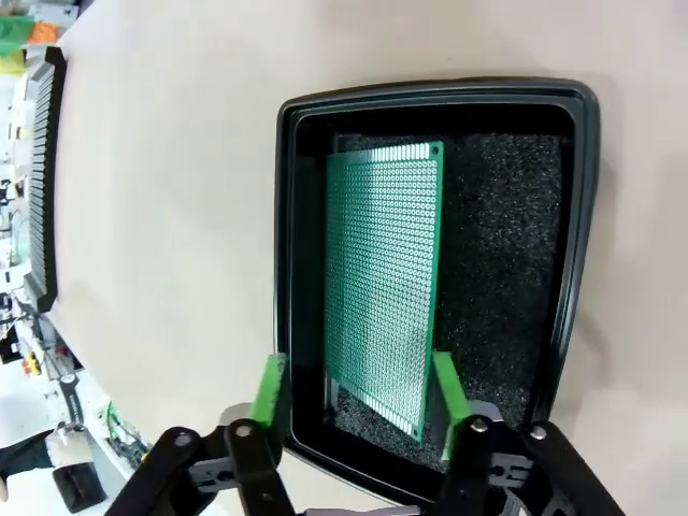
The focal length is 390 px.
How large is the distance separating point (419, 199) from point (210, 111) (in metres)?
0.174

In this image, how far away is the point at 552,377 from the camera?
0.400 feet

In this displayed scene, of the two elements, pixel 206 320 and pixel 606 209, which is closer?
pixel 606 209

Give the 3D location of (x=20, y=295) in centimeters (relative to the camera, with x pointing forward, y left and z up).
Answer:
(141.0, 158.3, -14.2)

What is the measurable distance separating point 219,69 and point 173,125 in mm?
69

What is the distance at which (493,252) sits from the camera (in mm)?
147

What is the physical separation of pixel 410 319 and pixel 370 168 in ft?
0.232

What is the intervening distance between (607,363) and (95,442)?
1.260 m

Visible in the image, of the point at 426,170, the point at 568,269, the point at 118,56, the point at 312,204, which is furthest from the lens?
the point at 118,56

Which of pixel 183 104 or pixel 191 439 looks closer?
pixel 191 439

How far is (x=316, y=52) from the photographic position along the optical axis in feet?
0.620

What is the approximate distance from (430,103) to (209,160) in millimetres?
173

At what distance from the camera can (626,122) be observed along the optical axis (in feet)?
0.373

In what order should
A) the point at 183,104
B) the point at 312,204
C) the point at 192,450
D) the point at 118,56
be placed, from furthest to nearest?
the point at 118,56 > the point at 183,104 > the point at 312,204 > the point at 192,450

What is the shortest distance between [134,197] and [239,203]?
165 millimetres

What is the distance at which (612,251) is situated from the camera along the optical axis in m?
0.125

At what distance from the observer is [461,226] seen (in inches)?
6.07

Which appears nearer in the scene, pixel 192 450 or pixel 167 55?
pixel 192 450

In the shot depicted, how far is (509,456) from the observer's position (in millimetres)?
88

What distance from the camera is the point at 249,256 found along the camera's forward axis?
24.1 cm

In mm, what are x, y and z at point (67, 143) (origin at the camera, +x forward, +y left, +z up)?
(474, 436, 191)

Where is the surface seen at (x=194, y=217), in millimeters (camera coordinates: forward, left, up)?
(272, 113, 36)

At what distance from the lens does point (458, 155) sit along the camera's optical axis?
0.151m
